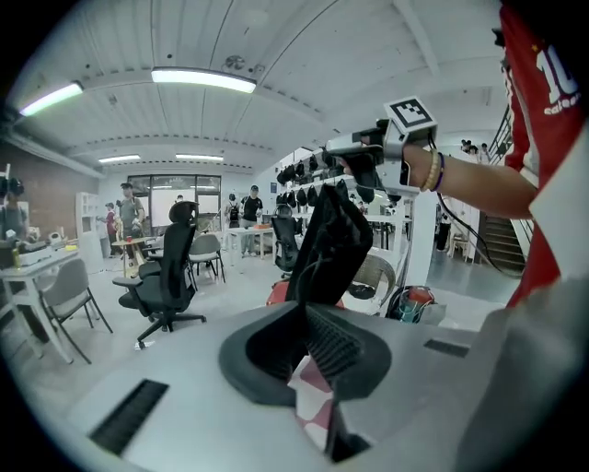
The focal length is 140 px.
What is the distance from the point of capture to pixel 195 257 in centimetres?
163.8

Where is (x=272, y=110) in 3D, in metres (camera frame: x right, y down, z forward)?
(-0.440, -2.187, 1.950)

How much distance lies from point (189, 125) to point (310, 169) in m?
2.745

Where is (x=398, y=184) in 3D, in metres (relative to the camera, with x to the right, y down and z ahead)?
(0.155, -0.076, 0.179)

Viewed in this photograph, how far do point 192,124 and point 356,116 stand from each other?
3065 millimetres

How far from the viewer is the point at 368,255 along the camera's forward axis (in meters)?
1.184

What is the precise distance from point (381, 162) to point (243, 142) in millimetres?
3907

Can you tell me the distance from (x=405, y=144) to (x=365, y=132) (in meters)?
0.069

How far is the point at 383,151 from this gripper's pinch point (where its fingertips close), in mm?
246

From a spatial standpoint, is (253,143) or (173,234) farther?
(253,143)

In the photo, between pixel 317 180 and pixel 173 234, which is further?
pixel 317 180

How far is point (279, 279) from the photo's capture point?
7.110 ft

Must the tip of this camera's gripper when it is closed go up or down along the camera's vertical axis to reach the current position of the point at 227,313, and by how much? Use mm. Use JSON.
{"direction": "down", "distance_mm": 802}

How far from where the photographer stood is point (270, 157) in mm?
3688

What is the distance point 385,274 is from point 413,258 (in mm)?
555

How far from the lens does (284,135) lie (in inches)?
112.73

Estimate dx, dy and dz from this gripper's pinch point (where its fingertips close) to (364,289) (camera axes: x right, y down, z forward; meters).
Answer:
(0.542, 0.397, 0.923)

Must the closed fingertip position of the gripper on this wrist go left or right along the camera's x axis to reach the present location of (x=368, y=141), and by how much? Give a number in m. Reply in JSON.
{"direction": "right", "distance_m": 0.110}

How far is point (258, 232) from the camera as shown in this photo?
2.422 m

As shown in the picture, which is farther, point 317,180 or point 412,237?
point 317,180

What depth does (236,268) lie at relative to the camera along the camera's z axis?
2.537 m

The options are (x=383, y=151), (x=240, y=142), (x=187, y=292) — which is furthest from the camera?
(x=240, y=142)

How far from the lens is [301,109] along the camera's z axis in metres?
1.805

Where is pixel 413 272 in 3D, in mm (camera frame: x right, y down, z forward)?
(1274, 422, 1241)

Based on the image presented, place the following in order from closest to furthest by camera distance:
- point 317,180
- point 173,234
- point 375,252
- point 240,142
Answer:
point 173,234 → point 375,252 → point 317,180 → point 240,142

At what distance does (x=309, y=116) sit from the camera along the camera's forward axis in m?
1.913

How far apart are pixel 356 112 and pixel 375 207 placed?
1717mm
